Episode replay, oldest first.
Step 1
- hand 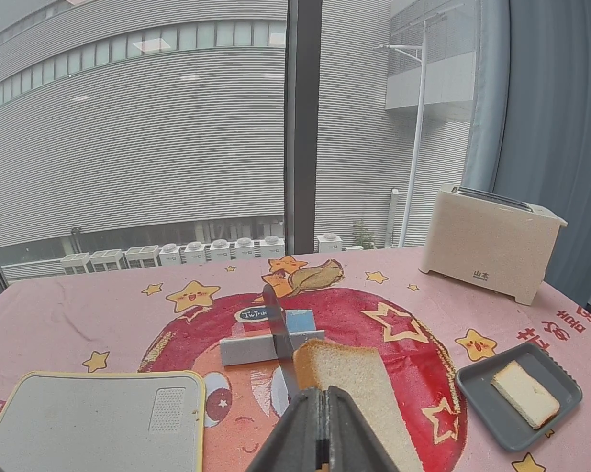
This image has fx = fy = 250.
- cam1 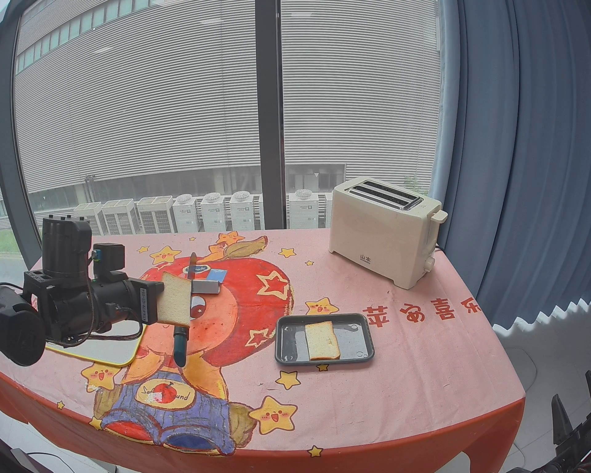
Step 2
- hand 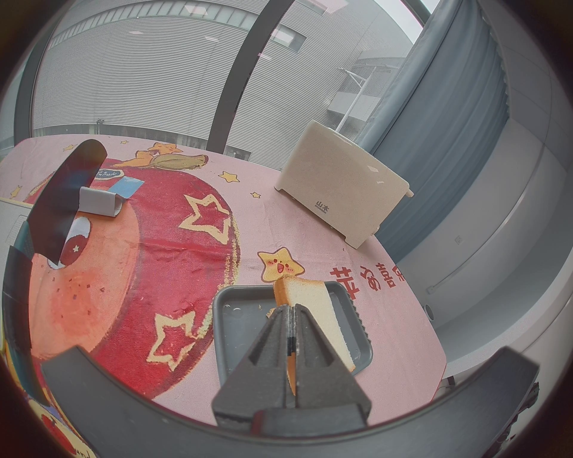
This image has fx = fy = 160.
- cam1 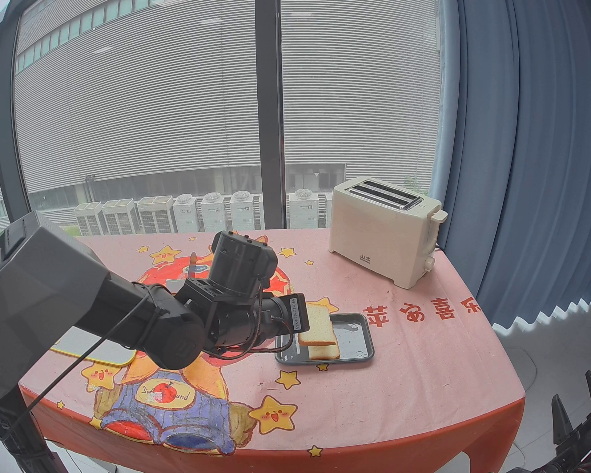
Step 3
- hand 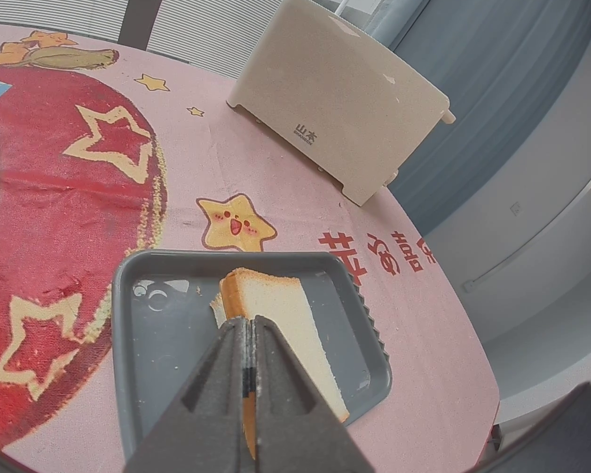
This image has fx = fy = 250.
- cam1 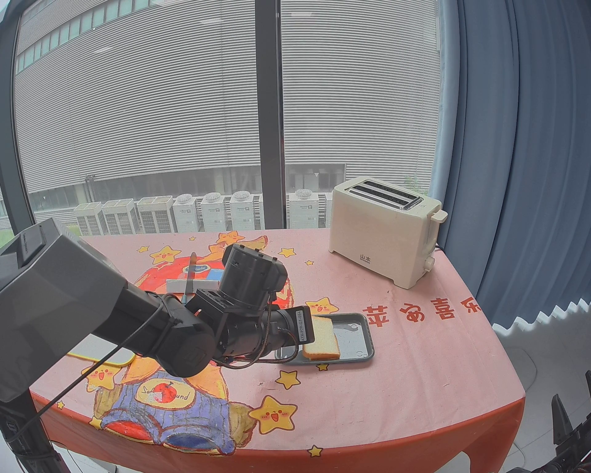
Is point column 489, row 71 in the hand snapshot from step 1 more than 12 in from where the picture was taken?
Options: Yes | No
Yes
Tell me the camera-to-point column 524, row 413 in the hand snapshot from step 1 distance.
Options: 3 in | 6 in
6 in
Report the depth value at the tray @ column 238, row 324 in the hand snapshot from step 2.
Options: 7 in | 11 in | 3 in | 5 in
5 in
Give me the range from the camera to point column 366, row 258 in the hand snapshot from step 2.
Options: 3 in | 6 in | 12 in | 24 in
12 in
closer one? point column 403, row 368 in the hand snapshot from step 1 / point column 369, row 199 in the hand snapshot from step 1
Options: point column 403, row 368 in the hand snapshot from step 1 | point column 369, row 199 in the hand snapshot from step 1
point column 403, row 368 in the hand snapshot from step 1
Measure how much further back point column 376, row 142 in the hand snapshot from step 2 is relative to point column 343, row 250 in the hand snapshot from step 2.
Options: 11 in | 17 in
11 in
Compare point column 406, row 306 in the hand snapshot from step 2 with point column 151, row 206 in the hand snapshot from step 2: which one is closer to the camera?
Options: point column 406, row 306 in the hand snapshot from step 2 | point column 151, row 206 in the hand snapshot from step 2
point column 151, row 206 in the hand snapshot from step 2
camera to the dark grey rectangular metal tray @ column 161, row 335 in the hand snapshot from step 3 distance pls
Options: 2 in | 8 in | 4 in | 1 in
4 in
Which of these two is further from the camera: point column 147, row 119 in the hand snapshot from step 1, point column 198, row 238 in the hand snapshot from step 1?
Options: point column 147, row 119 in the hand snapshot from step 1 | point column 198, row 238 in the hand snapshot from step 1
point column 198, row 238 in the hand snapshot from step 1
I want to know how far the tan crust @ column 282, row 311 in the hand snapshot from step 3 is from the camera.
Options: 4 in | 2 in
4 in
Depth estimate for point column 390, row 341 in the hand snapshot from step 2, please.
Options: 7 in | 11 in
7 in
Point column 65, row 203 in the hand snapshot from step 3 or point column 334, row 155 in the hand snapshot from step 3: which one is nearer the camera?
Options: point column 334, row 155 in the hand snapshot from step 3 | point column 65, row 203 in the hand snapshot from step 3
point column 65, row 203 in the hand snapshot from step 3
